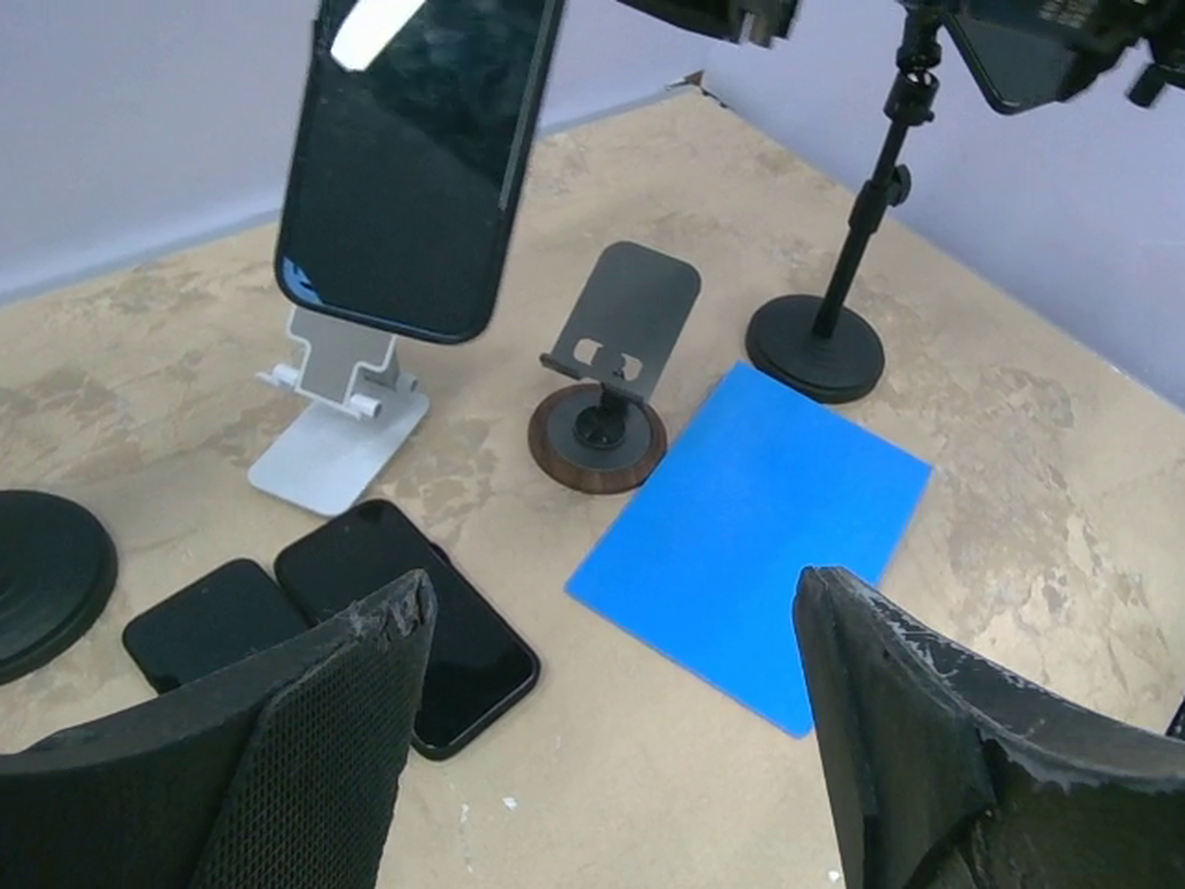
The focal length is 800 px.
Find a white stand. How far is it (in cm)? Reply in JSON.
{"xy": [319, 463], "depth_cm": 47.9}
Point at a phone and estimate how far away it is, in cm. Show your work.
Location: (423, 100)
Opposite edges: (299, 128), (523, 177)
Span in the image = sqrt((523 - 299)^2 + (177 - 128)^2) = 229 px
Physical span ≈ 7.1 cm
Depth = focal length * physical span / span in the image = 800 * 7.1 / 229 = 24.8 cm
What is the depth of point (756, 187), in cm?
79.1
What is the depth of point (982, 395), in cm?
65.1
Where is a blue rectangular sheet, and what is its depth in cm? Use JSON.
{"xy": [784, 491], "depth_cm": 53.4}
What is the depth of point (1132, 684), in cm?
50.0
